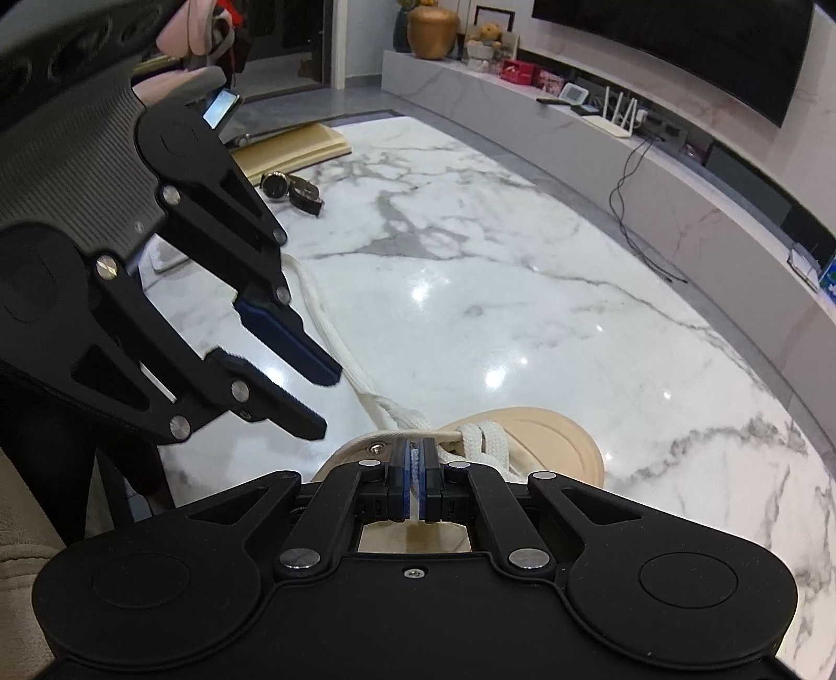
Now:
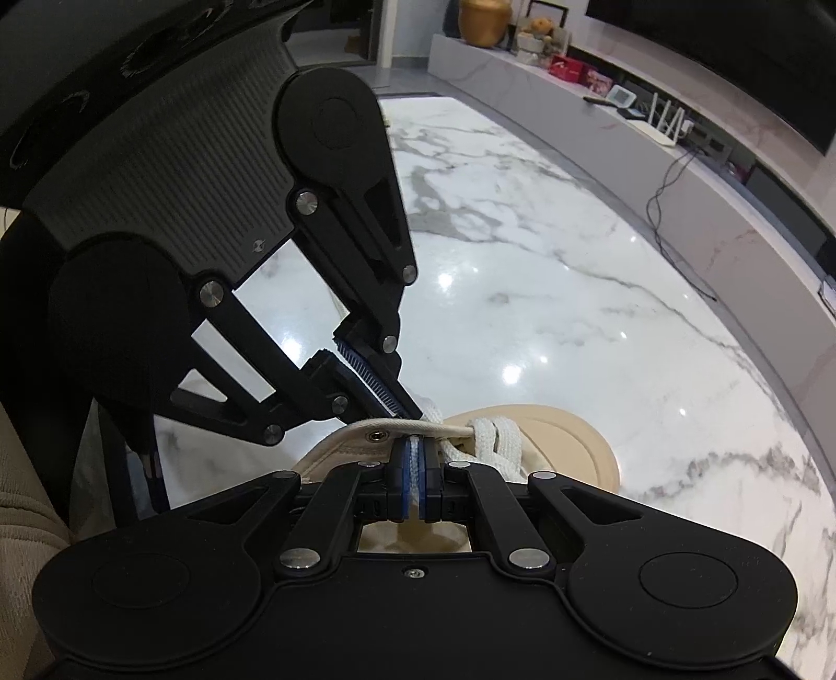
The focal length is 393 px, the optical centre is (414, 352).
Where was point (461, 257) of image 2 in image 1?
[433, 276]
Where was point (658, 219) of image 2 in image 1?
[622, 210]
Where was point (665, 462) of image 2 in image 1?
[648, 444]
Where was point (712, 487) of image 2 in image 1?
[697, 462]
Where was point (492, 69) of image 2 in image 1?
[445, 80]
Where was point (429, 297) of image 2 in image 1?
[406, 317]
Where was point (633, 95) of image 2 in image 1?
[585, 91]
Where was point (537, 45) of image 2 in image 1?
[487, 52]
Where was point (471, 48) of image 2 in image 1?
[422, 61]
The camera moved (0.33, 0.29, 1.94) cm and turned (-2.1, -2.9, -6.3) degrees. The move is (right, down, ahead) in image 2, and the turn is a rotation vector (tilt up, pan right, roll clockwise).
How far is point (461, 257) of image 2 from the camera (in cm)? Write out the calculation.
In image 1: (433, 276)
Lens distortion: small
Corrected for the turn = (433, 276) rotated by (2.1, 2.9, 6.3) degrees = (462, 264)
Shift in y = 264 − 257 = 7 px, too small to triangulate
Estimated depth ≈ 37.4 cm
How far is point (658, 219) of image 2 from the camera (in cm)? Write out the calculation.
In image 1: (622, 210)
Lens distortion: too large to triangulate
Estimated depth ≈ 123.5 cm
